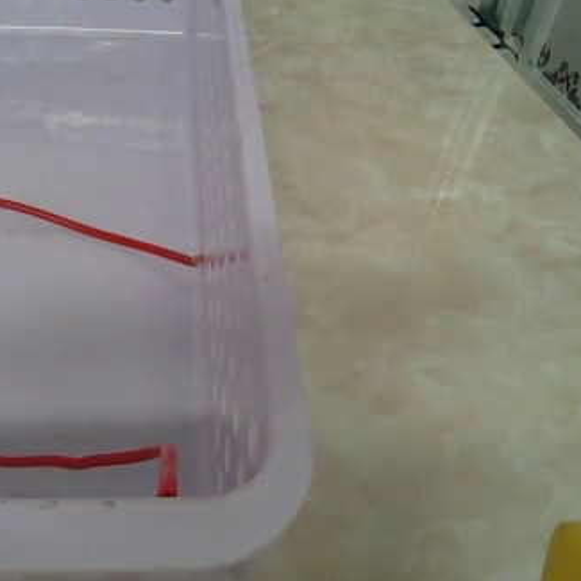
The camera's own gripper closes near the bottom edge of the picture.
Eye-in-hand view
Compute the x-y correction (end-effector frame, no approach) needed to point the gripper at the white basket @ (72, 52).
left by 2.5 in / up by 1.1 in
What forward distance along the approach axis separates the fingertips from the white basket @ (72, 52)?
12.0 in
